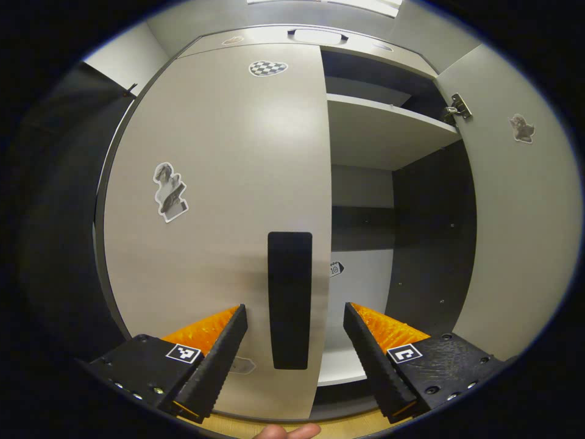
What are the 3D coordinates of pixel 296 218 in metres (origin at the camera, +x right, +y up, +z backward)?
(0.003, 0.001, -0.156)

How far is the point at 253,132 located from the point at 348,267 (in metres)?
0.410

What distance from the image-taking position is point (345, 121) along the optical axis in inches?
9.29

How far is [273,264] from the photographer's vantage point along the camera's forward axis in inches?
4.65

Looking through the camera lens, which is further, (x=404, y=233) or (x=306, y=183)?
(x=404, y=233)

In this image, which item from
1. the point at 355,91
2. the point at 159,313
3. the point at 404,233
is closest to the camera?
the point at 159,313

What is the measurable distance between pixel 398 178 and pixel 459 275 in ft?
1.016

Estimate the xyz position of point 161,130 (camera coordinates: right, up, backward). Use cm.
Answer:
(-13.8, 10.5, -14.9)

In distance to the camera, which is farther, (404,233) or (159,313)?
(404,233)

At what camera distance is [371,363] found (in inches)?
2.66

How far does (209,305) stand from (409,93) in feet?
1.726

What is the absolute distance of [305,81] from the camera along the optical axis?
0.165 metres

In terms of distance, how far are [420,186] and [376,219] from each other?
15.1 cm

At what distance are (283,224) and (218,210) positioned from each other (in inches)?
2.16

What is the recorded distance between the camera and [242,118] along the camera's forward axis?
0.157 m

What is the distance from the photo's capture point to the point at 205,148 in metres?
0.152

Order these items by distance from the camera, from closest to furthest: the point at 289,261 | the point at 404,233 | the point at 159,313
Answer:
the point at 289,261, the point at 159,313, the point at 404,233

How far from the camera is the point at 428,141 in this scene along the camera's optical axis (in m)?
0.250

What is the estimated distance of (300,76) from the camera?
165 mm

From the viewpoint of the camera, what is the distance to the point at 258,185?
15.5 centimetres

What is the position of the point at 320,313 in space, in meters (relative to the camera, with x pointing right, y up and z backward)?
(0.024, -0.094, -0.152)

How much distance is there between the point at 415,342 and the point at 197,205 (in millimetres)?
186

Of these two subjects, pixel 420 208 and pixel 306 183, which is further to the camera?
pixel 420 208
